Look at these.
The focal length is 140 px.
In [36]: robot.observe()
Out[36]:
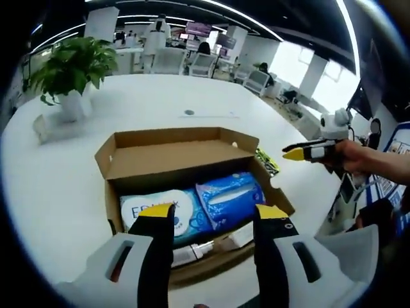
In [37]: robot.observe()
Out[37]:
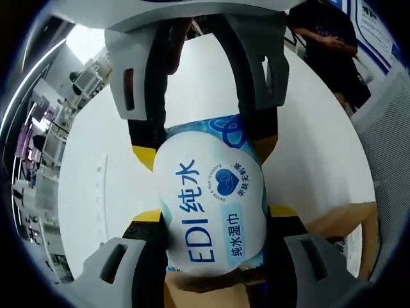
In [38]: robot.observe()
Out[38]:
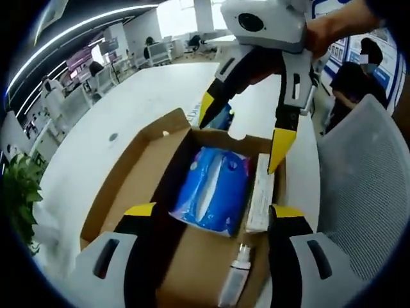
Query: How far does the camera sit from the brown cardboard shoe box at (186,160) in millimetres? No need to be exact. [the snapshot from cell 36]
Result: The depth is 250mm.
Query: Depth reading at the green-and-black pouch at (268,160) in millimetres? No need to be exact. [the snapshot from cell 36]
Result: Estimated at 433mm.
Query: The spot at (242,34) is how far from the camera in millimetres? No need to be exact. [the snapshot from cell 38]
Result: Approximately 98mm.
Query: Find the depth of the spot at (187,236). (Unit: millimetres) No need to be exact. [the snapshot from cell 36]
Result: Somewhere near 170mm.
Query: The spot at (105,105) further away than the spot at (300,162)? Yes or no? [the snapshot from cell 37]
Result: yes
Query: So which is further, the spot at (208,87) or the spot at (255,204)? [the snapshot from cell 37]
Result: The spot at (208,87), by depth.
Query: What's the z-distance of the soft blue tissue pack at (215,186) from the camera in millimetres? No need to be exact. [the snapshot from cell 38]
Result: Looks like 186mm.
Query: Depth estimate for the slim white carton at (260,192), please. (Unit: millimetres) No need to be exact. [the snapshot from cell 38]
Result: It's 168mm away.
